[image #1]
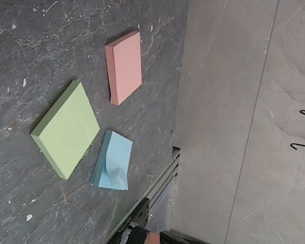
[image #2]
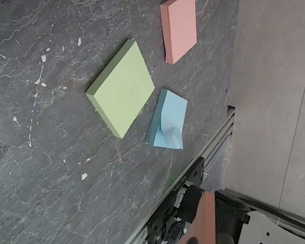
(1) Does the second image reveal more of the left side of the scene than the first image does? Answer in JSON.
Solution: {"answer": "yes"}
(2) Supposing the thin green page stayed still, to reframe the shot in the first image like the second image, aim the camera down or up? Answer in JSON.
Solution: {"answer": "down"}
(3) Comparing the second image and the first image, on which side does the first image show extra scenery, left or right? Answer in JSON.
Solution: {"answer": "right"}
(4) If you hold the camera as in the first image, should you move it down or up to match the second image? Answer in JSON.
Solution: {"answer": "down"}
